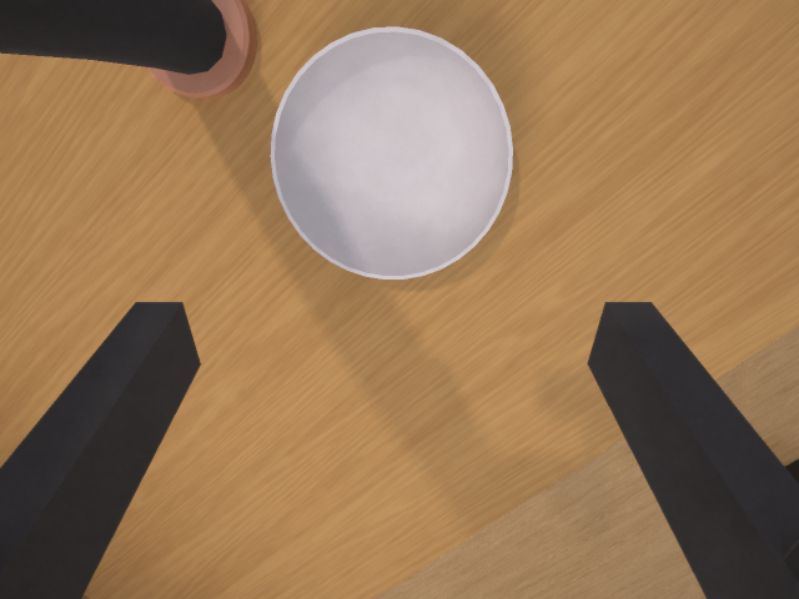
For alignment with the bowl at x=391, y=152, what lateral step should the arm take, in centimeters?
Left: 0.3 cm
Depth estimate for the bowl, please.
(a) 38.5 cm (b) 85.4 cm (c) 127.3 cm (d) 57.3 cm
a
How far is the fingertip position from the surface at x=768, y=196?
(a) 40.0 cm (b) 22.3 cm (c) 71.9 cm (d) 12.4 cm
a
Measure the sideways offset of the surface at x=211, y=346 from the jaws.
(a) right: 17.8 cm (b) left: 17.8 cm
b
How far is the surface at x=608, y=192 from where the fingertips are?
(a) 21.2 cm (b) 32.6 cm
b
